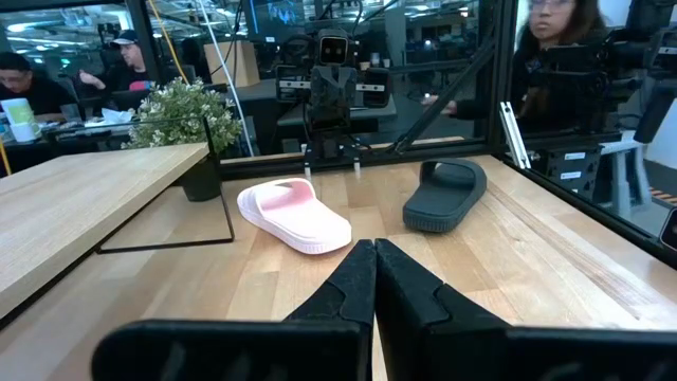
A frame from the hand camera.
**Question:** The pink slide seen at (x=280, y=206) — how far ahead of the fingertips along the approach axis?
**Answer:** That'd be 39.6 cm.

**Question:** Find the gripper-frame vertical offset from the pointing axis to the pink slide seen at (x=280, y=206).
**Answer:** Move the gripper 14.4 cm down.

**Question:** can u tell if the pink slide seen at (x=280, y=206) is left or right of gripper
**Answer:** Left, judging by the image.

